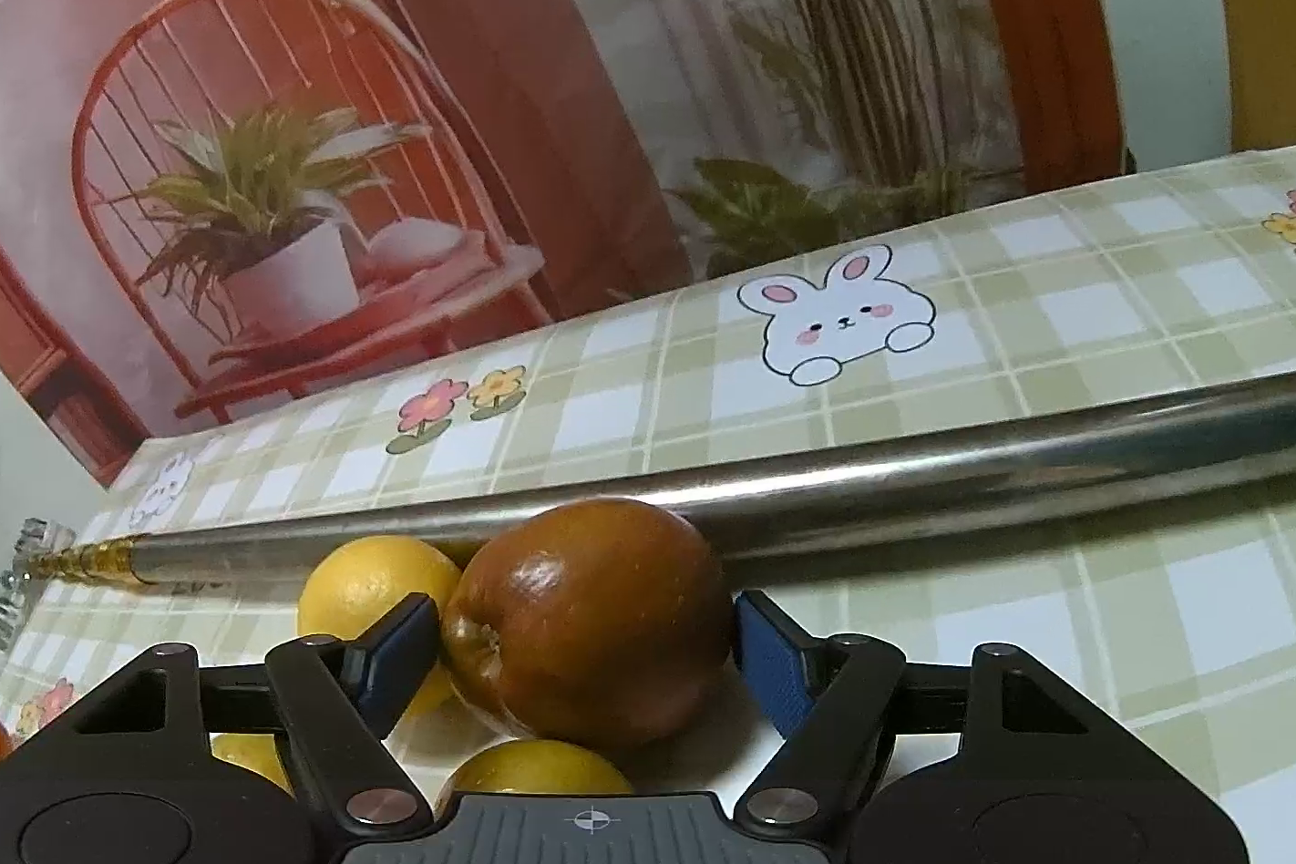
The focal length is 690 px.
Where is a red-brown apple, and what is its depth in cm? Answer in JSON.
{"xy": [592, 622], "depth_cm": 12.2}
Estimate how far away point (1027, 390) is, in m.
0.194
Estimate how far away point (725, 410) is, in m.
0.254
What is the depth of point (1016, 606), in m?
0.148
